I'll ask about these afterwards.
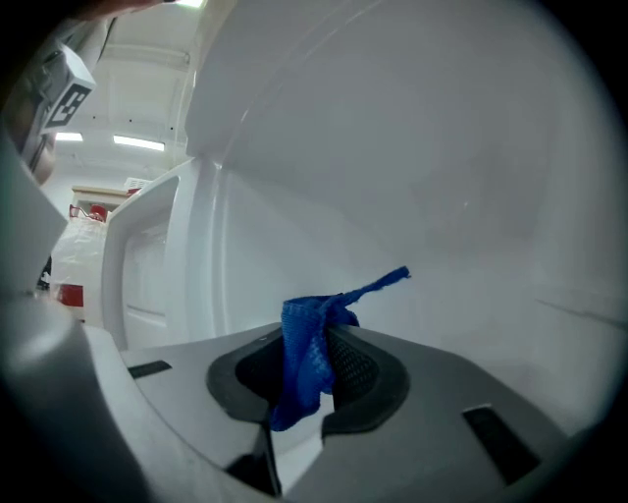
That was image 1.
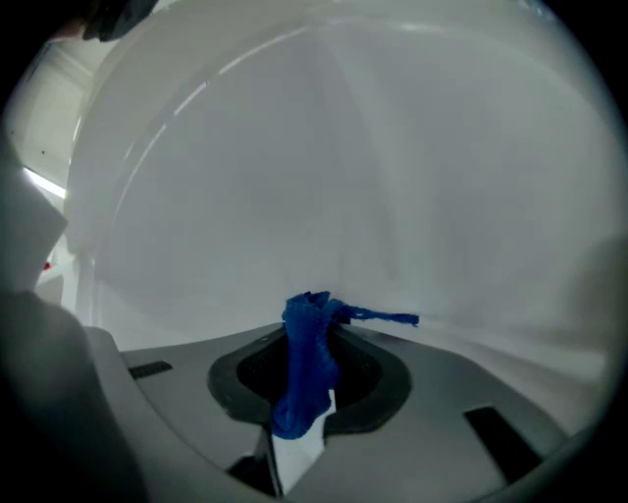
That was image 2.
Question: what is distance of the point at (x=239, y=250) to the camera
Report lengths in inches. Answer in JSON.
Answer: {"result_in": 6.9}

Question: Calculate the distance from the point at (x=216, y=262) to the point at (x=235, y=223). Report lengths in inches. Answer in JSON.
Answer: {"result_in": 2.3}

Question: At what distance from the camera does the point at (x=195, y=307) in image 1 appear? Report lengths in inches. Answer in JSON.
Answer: {"result_in": 3.6}

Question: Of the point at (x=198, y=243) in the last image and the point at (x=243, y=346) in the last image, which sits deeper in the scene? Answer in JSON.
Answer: {"result": "point at (x=198, y=243) in the last image"}

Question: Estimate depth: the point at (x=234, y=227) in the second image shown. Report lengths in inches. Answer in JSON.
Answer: {"result_in": 7.0}

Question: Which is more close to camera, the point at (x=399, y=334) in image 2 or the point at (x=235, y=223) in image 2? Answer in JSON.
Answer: {"result": "point at (x=399, y=334) in image 2"}

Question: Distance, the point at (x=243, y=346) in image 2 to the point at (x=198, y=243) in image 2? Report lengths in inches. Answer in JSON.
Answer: {"result_in": 7.2}

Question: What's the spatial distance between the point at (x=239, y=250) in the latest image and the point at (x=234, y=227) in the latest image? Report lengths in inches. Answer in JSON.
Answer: {"result_in": 1.2}

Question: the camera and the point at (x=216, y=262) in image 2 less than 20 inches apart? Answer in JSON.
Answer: {"result": true}

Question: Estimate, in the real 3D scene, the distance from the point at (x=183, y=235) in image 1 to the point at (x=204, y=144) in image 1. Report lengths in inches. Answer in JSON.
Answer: {"result_in": 3.7}

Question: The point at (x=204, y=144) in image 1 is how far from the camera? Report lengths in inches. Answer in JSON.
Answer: {"result_in": 4.3}

